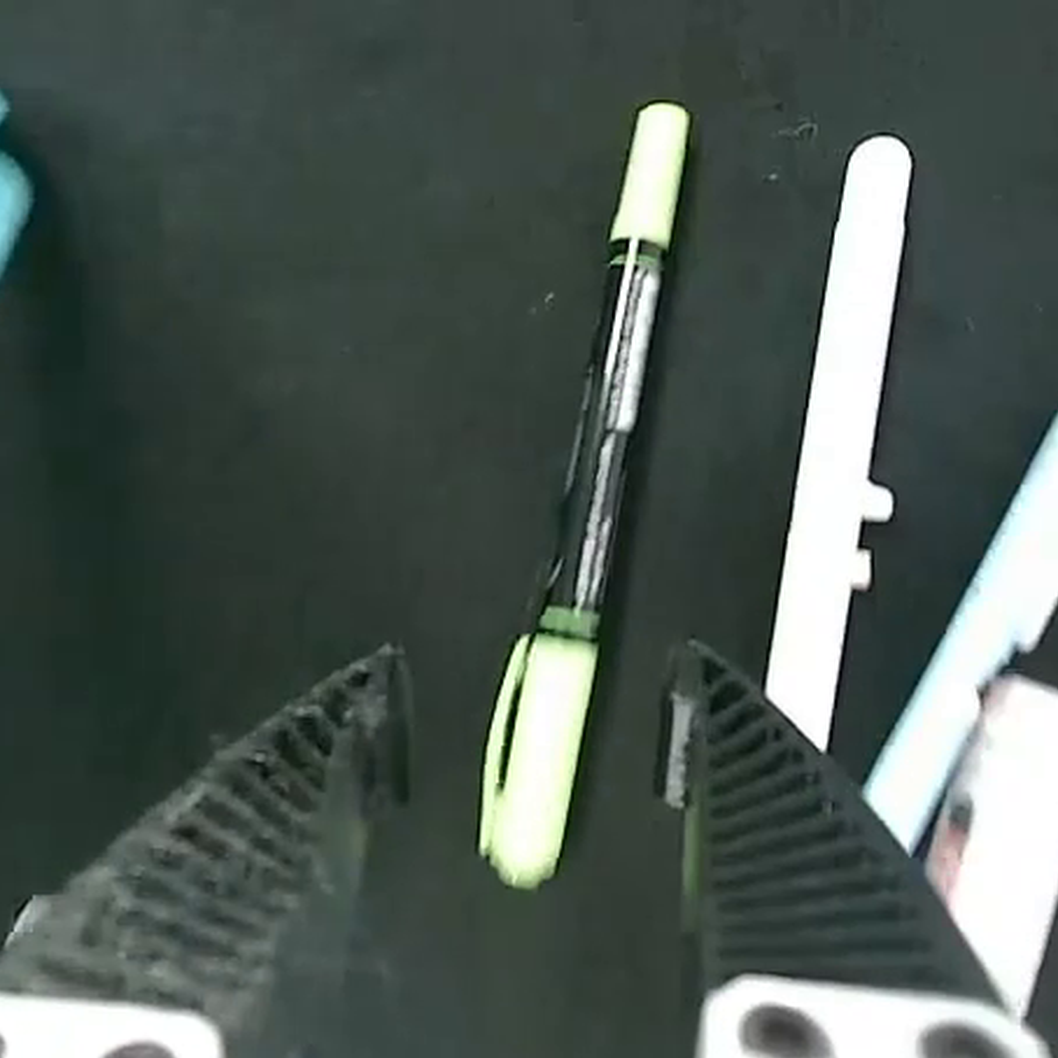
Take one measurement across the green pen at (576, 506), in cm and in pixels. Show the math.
Physical size ≈ 14.5 cm
Edges: (509, 884), (648, 106)
Size in the image = √((648 - 509)² + (884 - 106)²) = 790 px
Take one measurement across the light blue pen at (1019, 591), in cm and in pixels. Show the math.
Physical size ≈ 1.5 cm
Edges: (977, 570), (1054, 609)
Size in the image = √((1054 - 977)² + (609 - 570)²) = 86 px
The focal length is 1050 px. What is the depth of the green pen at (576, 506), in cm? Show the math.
Depth = focal length · physical size / size in the image = 1050 · 14.5 / 790 = 19.3 cm
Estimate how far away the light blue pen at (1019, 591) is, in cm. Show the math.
Depth = focal length · physical size / size in the image = 1050 · 1.5 / 86 = 18.3 cm
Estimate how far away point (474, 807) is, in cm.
19.3
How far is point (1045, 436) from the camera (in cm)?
19.8
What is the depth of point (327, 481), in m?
0.20
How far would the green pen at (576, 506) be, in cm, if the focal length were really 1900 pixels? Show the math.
Depth = focal length · physical size / size in the image = 1900 · 14.5 / 790 = 34.9 cm
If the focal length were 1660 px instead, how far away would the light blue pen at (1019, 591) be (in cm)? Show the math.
Depth = focal length · physical size / size in the image = 1660 · 1.5 / 86 = 29.0 cm
